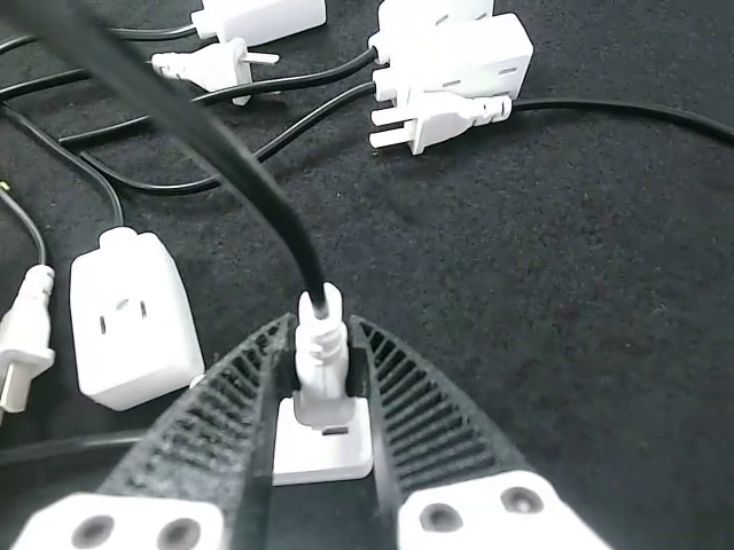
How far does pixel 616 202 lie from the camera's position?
0.604 ft

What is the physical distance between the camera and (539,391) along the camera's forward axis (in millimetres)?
156

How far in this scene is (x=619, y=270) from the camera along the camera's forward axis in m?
0.172

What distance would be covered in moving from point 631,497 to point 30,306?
187 millimetres

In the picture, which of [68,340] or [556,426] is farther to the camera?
[68,340]

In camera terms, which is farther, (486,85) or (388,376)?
(486,85)

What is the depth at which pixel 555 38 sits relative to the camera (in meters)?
0.224

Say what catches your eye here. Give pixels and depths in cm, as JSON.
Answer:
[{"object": "socket block", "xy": [323, 448], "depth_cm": 14.4}, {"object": "white plug", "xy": [320, 343], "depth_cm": 10.9}]

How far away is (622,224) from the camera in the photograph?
180 mm

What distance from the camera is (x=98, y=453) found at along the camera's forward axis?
15.5 cm

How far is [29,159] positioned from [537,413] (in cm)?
21.1

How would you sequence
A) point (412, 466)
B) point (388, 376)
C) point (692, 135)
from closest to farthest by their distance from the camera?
point (412, 466) < point (388, 376) < point (692, 135)

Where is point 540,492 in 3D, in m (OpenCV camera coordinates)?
(0.027, 0.033, 0.077)

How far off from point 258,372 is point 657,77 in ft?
0.659

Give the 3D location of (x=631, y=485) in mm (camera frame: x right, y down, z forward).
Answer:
(74, 60, 143)

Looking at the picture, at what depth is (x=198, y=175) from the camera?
0.655ft

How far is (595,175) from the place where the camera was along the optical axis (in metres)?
0.190

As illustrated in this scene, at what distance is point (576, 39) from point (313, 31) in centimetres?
11.4
